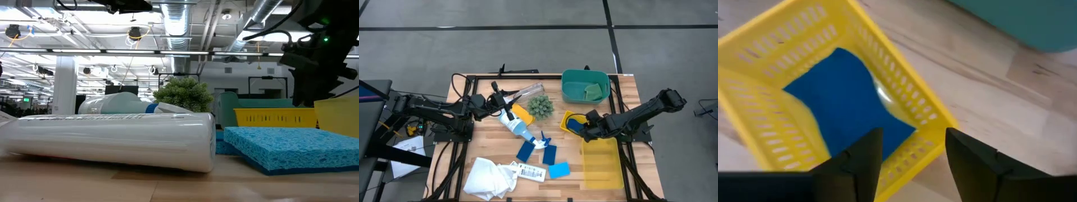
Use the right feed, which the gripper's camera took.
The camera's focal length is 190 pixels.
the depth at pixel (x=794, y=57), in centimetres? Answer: Around 16.9 cm
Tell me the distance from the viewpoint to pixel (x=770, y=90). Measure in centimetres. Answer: Around 16.3 cm
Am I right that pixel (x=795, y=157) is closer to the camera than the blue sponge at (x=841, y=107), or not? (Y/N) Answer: Y
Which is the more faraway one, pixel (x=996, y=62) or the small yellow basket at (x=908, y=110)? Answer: Pixel (x=996, y=62)
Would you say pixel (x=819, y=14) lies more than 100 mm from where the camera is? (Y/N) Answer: Y
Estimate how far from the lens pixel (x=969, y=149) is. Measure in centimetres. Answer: Around 7.6 cm
